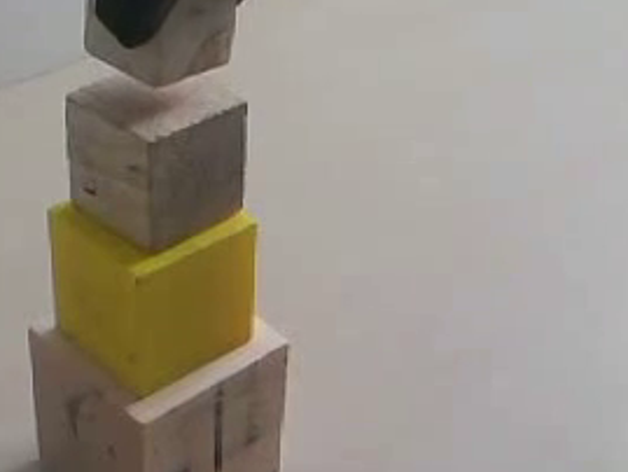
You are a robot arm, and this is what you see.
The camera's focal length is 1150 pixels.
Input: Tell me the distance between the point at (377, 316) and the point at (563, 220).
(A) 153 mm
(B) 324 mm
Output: A
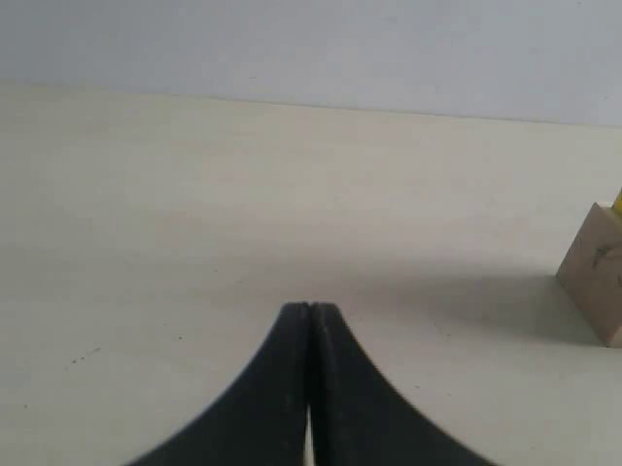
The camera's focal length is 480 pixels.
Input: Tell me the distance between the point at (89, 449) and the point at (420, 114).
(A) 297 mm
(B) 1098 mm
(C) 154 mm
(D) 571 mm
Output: D
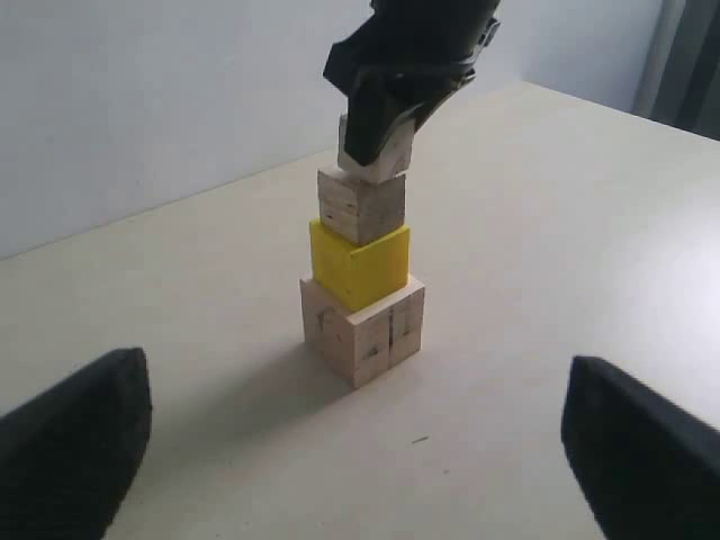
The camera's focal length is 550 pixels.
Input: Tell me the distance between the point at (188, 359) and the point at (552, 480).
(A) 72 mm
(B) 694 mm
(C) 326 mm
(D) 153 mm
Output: C
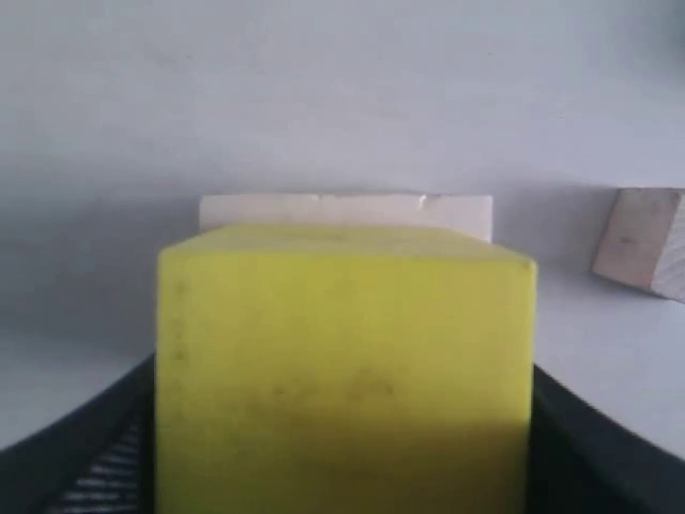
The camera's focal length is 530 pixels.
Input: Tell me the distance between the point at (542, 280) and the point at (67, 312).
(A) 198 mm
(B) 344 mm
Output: A
